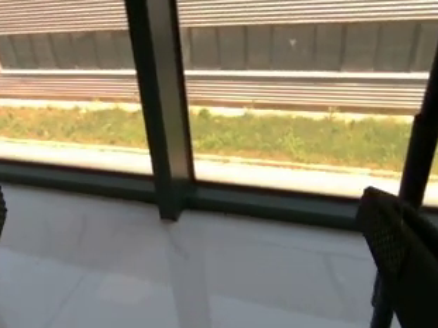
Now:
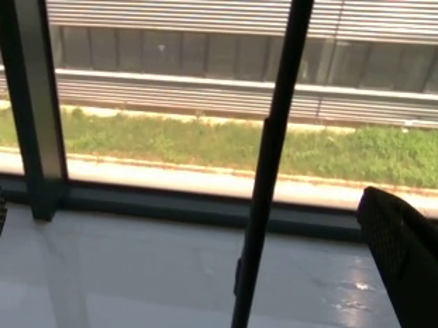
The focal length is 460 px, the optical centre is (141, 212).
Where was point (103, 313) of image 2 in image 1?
[226, 314]
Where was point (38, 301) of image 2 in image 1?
[162, 298]
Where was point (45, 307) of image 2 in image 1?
[169, 304]
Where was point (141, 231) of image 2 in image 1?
[267, 233]
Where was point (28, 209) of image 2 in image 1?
[156, 208]
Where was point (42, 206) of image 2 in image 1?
[169, 205]
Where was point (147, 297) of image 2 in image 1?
[272, 301]
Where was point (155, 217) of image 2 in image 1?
[283, 219]
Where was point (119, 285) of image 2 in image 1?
[242, 286]
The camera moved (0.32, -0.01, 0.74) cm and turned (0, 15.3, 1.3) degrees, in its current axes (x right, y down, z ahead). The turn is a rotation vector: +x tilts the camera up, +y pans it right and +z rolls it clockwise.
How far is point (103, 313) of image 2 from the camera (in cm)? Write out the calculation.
In image 1: (226, 314)
Lens distortion: small
Without the rotation = (226, 314) rotated by (0, -15.3, -1.3) degrees = (104, 312)
Disparity in x = 104 - 103 = 1 px, too small to triangulate
Depth: about 101.6 cm
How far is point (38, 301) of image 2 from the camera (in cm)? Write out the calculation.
In image 1: (162, 298)
Lens distortion: small
Without the rotation = (162, 298) rotated by (0, -15.3, -1.3) degrees = (39, 301)
Disparity in x = 39 - 38 = 1 px, too small to triangulate
Depth: about 103.7 cm
